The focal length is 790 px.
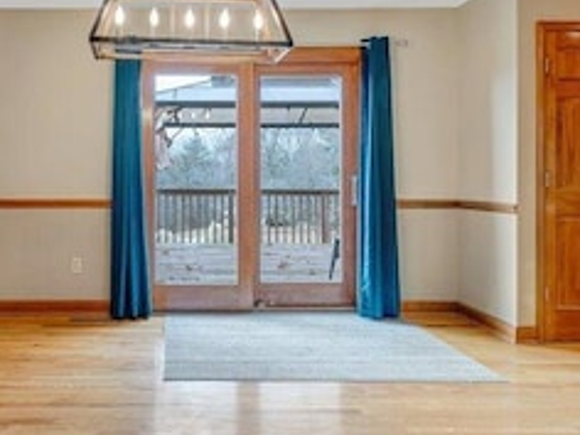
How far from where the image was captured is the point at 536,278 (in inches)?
226

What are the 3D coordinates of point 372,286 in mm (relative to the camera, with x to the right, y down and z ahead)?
(610, 531, 6395)

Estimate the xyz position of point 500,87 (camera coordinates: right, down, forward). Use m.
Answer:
(1.47, -0.95, 5.92)

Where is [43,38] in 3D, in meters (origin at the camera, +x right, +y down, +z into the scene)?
(-2.02, -1.47, 6.15)

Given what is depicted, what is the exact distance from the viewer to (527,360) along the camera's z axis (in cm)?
517

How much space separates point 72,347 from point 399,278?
275 centimetres

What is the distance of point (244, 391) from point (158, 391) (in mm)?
450

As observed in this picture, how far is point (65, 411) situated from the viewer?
371 centimetres

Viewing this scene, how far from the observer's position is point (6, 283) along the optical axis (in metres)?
6.22

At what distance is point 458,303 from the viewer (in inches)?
265

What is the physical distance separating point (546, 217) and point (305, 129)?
1993 millimetres

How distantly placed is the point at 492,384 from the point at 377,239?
2.04 metres

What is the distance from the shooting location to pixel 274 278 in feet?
21.9

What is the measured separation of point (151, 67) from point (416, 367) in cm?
317

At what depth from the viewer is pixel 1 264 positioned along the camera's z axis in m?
6.20

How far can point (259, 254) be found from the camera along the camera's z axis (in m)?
6.63

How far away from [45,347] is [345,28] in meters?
3.47

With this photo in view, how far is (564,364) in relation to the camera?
5.07 metres
